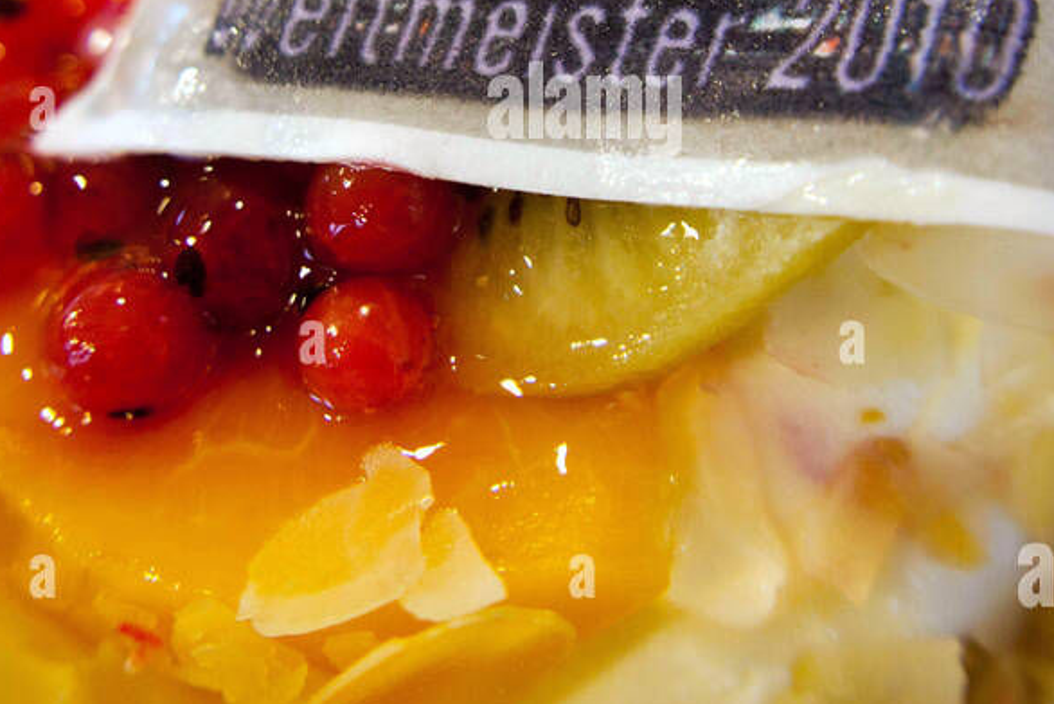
The kiwi slice at pixel (614, 287) is how far from the sliced almond flake at pixel (434, 685), in m? Round it.

0.02 m

Checking: how far is the spot at (705, 256) from my camera right now, in m? Round it.

0.08 m

Report the depth value at the kiwi slice. I need it in m. Round it.

0.08 m

I'd like the distance from the camera to the sliced almond flake at pixel (434, 685). I need it in m. Round it.

0.08 m

Please tell me the depth of the spot at (295, 451) as seen from the camera. I need it in m. Round it.

0.08 m

The spot at (150, 379) is less than 0.056 m from camera, true? Return a boolean.

False

